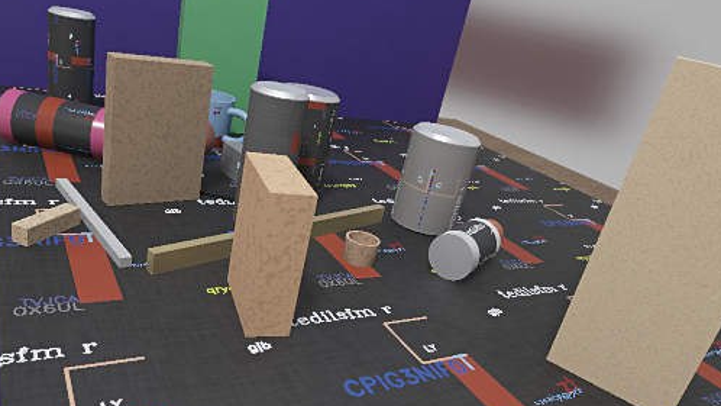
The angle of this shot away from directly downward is 71 deg.
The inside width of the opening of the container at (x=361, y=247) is 0.03 m.
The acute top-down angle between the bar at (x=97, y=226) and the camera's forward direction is 46 deg.
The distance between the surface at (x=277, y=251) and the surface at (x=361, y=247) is 0.16 m.
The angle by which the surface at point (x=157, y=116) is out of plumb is 0 deg.
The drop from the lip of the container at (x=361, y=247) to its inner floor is 0.02 m.
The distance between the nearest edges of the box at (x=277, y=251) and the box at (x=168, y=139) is 0.15 m.
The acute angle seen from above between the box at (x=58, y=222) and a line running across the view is 75 deg.
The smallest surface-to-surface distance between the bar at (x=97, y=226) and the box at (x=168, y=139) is 0.02 m.
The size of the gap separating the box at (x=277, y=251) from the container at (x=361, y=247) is 0.09 m.
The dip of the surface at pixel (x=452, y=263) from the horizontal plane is 90 deg.
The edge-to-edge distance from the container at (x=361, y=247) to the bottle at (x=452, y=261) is 0.05 m.
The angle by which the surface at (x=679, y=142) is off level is 90 deg.
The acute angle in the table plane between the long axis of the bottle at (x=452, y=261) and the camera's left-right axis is 57 deg.
